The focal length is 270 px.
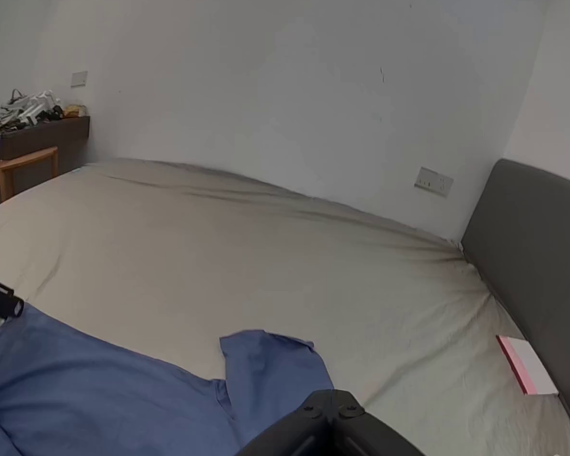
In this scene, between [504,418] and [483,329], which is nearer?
[504,418]

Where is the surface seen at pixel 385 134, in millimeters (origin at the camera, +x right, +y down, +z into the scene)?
(425, -430, 1120)

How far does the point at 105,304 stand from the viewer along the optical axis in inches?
17.53

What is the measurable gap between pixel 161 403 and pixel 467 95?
144.9cm

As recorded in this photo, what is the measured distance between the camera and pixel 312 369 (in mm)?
397

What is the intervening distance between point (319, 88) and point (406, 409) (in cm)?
119.9

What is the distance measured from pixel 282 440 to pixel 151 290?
20.61 inches

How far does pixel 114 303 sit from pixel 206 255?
10.24 inches

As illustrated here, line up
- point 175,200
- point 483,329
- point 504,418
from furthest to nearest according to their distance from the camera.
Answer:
point 175,200, point 483,329, point 504,418

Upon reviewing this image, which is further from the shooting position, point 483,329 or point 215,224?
point 215,224

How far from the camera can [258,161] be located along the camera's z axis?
1290 millimetres

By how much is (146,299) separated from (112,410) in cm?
23.5

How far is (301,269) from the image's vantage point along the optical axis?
0.68 meters

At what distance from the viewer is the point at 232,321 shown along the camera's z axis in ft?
1.56

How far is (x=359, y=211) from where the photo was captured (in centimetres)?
123.9

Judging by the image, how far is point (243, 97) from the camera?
1.20 metres

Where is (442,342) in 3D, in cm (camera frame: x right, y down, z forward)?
(35.0, 25.1, 50.0)

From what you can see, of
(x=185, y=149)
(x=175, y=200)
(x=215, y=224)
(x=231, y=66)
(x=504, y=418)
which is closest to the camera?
(x=504, y=418)

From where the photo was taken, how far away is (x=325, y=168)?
123.5 cm

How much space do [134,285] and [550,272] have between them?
1.08 meters

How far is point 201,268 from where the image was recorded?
0.61 m

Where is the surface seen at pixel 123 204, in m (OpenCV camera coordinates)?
(-0.563, -0.101, 0.857)
